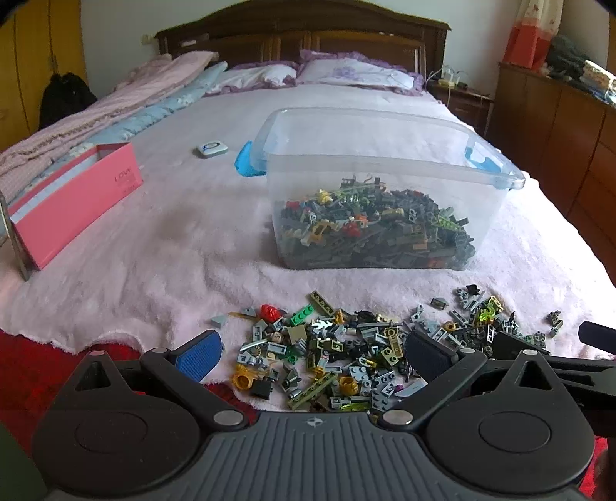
Between the long pink cardboard box at pixel (x=77, y=200) and the bright green studded plate at pixel (x=302, y=314), the greater distance from the camera belongs to the long pink cardboard box.
Of the small flat white-and-grey gadget at pixel (x=211, y=148) and the dark carved wooden headboard at pixel (x=303, y=30), the more distant from the viewpoint is the dark carved wooden headboard.
Of the pair the pale pink fleecy blanket at pixel (x=173, y=251) and the point at (x=531, y=332), the one farther out is the pale pink fleecy blanket at pixel (x=173, y=251).
Along the camera's viewing axis, the point at (x=74, y=332) is 9.2 inches out.
In terms of distance to the camera, between the point at (x=375, y=144) and the point at (x=521, y=332) the larger belongs to the point at (x=375, y=144).
